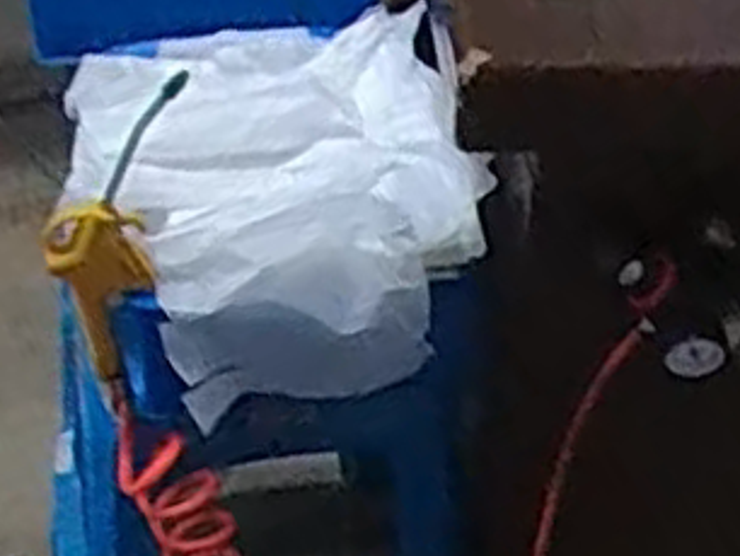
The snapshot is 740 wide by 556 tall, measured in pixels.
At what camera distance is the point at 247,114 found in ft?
2.863

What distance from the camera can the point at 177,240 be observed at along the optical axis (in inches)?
35.64

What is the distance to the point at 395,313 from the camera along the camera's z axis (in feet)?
3.126

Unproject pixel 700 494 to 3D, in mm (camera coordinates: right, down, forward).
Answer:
(238, 156, 1050)

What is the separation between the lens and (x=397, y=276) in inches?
37.16

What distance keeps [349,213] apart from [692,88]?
22.5 centimetres

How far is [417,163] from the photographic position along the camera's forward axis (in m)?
0.904

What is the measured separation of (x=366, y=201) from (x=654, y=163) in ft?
0.583

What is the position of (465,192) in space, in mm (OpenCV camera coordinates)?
(59, -53, 917)

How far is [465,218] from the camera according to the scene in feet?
3.059

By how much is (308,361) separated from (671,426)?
25.2 centimetres

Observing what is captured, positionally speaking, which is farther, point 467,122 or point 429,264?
point 429,264

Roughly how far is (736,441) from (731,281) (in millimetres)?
174

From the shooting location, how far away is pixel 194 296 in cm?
93.8

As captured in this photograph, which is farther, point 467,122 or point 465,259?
point 465,259

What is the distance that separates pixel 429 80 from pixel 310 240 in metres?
0.123

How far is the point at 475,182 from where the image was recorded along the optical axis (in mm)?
914

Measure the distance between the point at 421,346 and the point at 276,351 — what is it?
0.096 metres

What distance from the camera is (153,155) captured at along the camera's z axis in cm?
87.2

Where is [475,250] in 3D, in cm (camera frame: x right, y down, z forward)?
(6.9, -1.8, 96.0)

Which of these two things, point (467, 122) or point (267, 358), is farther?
point (267, 358)
